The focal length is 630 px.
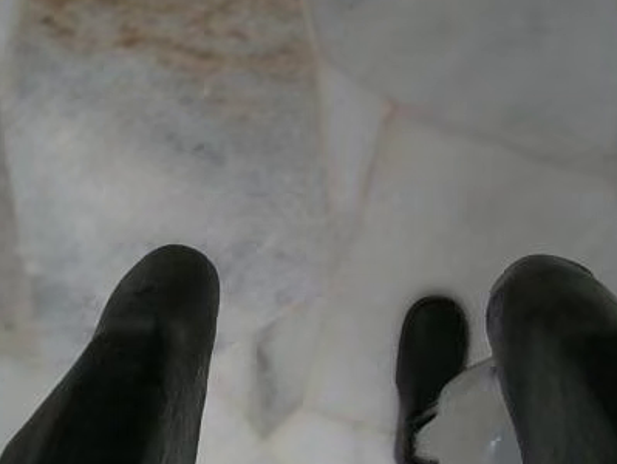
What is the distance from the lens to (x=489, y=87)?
61.6cm

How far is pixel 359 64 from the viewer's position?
0.62 meters

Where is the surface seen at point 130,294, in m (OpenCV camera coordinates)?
(-0.024, 0.009, 0.086)

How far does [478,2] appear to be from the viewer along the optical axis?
610 mm

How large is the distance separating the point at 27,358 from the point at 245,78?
0.36 metres

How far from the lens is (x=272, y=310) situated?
0.64 metres

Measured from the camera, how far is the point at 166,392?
0.07m

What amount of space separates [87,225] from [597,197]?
19.99 inches

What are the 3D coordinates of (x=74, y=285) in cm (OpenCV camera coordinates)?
(-23.7, 5.5, 63.8)

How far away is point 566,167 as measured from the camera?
2.037 ft

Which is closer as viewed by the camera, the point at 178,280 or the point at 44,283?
the point at 178,280

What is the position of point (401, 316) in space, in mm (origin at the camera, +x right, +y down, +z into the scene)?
(93, 86, 632)

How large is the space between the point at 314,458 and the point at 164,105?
388mm

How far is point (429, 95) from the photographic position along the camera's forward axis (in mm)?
616

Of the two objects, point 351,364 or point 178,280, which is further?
point 351,364

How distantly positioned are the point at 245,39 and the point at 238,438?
40.1 cm

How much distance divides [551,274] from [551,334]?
0.047 ft

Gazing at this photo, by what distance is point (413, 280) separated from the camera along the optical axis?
629 mm

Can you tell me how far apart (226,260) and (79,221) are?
0.15 meters

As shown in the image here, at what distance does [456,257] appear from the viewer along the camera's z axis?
627 mm

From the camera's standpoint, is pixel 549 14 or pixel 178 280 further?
pixel 549 14
